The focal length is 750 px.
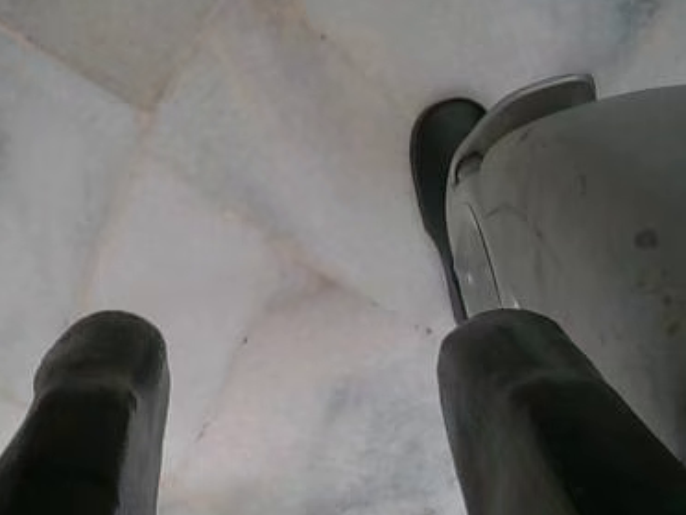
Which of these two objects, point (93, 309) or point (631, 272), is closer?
point (631, 272)

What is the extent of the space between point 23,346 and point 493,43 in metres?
0.441

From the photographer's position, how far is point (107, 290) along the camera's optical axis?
0.599 metres

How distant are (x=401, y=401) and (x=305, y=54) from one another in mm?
282

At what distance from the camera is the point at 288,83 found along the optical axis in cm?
56.7

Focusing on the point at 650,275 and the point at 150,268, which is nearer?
the point at 650,275

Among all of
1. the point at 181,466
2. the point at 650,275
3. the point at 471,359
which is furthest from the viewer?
the point at 181,466

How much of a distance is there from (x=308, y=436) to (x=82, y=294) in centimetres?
22.2

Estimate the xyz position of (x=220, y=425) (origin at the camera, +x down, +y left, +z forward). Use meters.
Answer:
(0.142, 0.104, 0.622)

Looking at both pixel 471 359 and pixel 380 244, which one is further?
pixel 380 244

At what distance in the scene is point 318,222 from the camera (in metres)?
0.589

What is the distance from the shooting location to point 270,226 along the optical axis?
589 mm

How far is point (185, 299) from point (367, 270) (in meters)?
0.148

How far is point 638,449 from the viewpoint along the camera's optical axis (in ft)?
0.233

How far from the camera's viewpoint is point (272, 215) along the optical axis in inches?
23.09

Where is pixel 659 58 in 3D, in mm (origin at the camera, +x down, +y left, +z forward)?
(-139, -220, 568)

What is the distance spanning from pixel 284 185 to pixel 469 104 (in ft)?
0.482

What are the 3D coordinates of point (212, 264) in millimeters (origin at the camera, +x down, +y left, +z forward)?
(6, 104, 595)

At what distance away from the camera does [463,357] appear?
96 millimetres

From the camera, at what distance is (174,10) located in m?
0.554

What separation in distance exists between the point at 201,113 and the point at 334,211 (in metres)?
0.125

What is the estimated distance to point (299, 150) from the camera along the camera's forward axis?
0.577 m

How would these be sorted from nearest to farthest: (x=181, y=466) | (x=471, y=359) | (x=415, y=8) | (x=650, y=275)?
(x=471, y=359) < (x=650, y=275) < (x=415, y=8) < (x=181, y=466)
